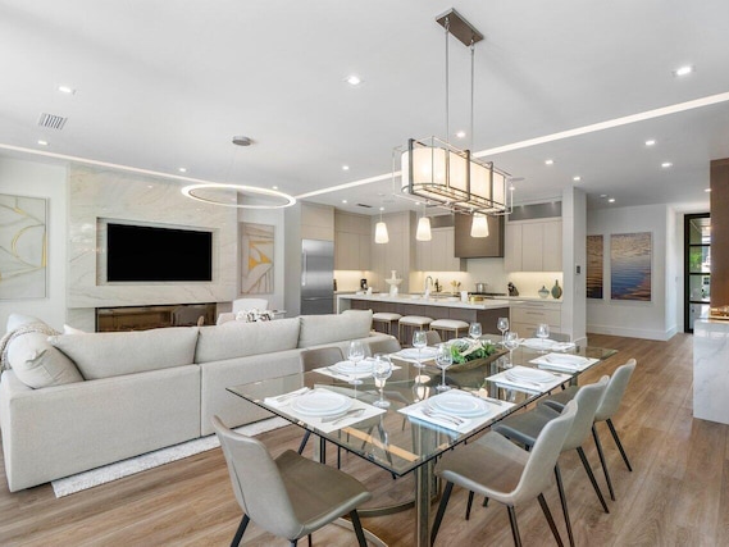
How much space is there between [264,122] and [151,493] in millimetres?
3406

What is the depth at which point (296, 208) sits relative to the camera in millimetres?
8218

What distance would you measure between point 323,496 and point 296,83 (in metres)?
3.05

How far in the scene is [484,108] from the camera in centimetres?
362

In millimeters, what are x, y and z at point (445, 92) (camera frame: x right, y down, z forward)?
(703, -1564, 3326)

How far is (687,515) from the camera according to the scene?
2083 millimetres

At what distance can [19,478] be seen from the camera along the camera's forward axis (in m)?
2.33

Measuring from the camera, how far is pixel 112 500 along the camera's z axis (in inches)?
90.0

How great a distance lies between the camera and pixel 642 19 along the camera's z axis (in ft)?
7.61

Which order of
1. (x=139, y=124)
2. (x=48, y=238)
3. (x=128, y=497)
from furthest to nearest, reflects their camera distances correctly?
1. (x=48, y=238)
2. (x=139, y=124)
3. (x=128, y=497)

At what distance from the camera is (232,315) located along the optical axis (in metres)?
5.36

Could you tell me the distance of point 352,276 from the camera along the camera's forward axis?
9.80 m

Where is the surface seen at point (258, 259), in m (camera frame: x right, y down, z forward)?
(-2.14, -0.28, 7.91)

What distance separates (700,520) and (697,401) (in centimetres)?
194

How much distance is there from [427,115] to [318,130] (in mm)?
1223

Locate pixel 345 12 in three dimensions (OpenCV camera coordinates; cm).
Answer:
(-11, -160, 237)

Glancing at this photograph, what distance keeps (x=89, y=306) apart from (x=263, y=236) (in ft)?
10.3

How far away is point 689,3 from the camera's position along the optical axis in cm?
217

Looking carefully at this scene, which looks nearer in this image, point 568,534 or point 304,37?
point 568,534

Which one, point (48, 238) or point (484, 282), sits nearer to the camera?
point (48, 238)

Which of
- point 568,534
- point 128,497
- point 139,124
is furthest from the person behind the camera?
point 139,124

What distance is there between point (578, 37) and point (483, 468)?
2.71 metres

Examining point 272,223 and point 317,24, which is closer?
point 317,24
